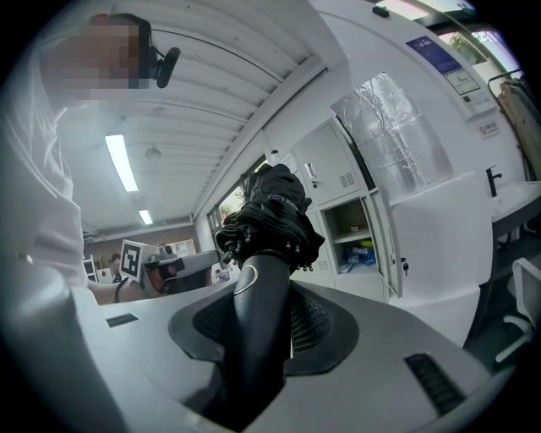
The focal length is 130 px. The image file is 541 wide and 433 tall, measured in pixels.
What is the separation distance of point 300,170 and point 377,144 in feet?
1.595

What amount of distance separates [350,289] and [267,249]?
86.1 cm

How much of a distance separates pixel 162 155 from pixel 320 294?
96.90 inches

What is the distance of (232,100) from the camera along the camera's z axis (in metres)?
1.214

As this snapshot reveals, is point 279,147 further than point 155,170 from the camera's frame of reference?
No

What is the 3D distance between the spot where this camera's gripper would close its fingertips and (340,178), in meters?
0.716

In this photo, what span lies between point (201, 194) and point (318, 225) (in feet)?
11.398

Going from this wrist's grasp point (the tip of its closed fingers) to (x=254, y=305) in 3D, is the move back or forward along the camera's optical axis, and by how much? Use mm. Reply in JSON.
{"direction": "back", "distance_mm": 37}

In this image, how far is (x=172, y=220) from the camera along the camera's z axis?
380.8 cm

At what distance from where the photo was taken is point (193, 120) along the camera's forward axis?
1.271 meters

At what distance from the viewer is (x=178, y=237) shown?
3.938 meters

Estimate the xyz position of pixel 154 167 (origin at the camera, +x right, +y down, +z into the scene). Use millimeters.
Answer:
(-1972, -830, 1659)

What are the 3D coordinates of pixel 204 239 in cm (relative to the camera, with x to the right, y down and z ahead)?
(-224.7, 82.3, 404.8)

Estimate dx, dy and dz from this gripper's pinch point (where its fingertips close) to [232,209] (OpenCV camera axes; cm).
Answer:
(-96.2, -21.5, 307.7)

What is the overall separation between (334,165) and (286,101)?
4.157 ft

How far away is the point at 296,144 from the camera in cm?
80.5

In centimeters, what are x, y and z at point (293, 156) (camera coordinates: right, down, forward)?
(16.5, -41.6, 83.5)

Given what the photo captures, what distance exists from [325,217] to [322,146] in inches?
17.14

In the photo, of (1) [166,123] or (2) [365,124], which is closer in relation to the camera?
(2) [365,124]

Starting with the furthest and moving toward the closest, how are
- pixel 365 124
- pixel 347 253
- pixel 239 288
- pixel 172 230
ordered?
pixel 172 230 > pixel 347 253 > pixel 365 124 > pixel 239 288

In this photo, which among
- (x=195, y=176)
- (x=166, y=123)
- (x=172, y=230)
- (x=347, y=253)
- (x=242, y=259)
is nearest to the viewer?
(x=242, y=259)

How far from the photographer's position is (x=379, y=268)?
1.747ft

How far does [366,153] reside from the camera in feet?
1.843

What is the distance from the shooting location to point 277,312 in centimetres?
7.1

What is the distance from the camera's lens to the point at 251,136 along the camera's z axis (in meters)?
1.679

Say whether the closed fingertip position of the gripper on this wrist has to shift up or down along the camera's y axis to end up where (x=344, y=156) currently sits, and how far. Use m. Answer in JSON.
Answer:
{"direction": "up", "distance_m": 0.379}

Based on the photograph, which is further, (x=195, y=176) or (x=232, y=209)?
(x=232, y=209)
